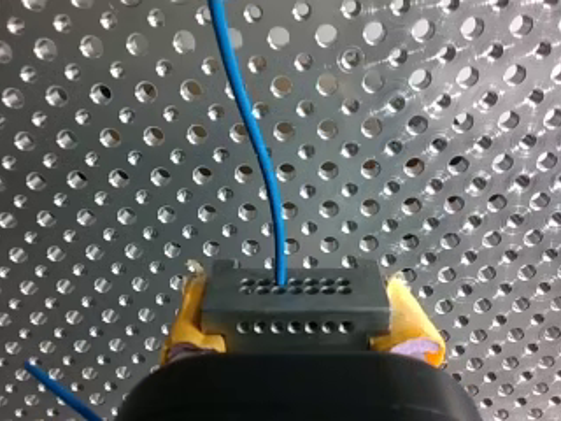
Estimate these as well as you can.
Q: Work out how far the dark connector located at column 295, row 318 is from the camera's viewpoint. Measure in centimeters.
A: 12.5 cm.
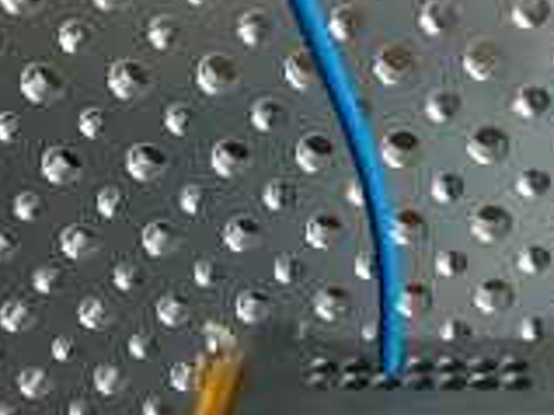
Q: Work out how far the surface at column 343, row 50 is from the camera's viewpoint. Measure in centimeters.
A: 23.4 cm.
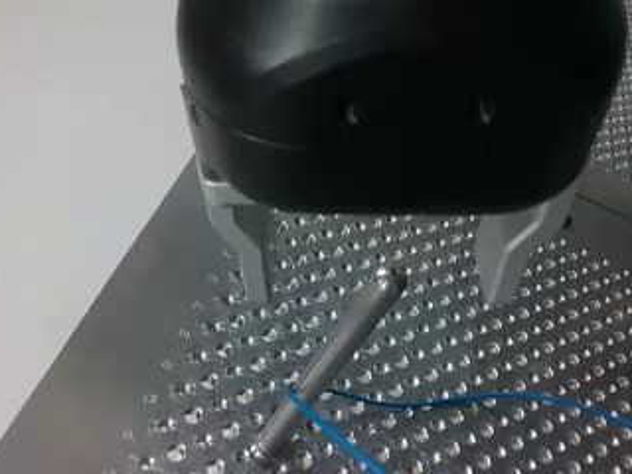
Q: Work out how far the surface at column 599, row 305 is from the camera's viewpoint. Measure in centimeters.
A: 45.0 cm.
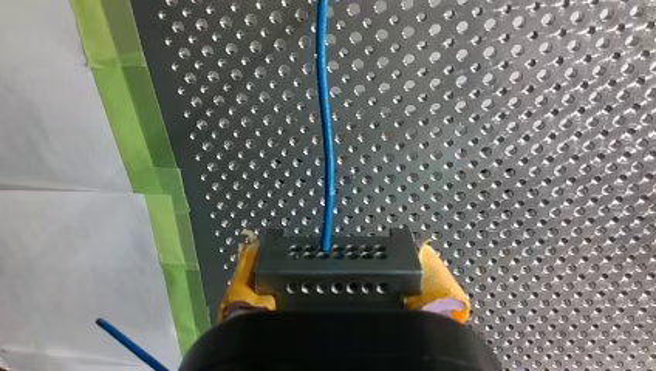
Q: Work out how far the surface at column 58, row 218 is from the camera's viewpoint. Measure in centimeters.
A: 47.7 cm.
